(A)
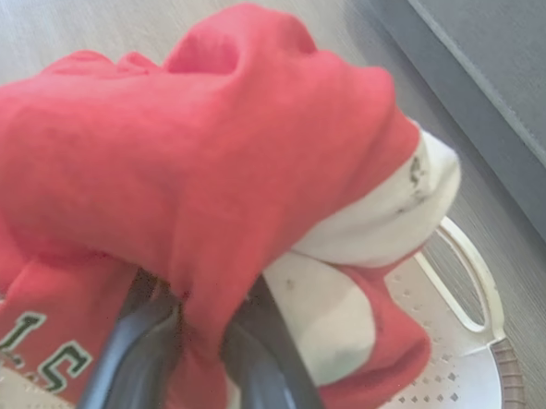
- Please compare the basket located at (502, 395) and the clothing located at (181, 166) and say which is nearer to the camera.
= clothing
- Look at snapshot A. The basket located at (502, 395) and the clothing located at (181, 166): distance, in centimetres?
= 28.8
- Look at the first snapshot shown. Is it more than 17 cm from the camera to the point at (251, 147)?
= no
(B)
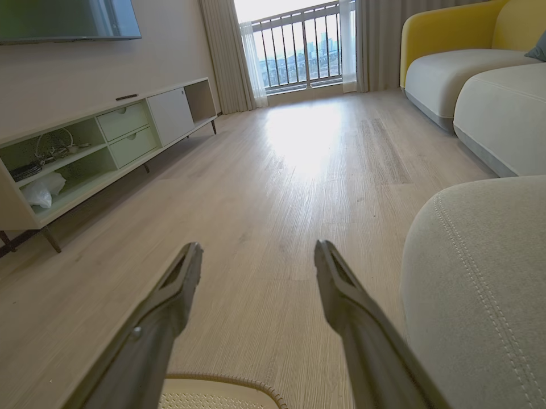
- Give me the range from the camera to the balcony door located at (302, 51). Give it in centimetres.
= 336.1
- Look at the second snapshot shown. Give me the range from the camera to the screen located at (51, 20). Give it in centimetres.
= 137.4
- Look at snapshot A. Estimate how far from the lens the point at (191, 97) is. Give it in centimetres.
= 7.8
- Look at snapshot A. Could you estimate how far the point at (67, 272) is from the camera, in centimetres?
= 8.9
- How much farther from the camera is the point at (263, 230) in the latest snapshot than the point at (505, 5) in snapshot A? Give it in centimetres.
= 67.9
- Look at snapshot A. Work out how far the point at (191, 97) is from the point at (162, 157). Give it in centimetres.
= 1.3
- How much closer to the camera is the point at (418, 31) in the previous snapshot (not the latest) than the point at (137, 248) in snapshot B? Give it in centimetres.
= 62.0
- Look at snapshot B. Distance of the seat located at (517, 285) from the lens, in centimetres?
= 26.7
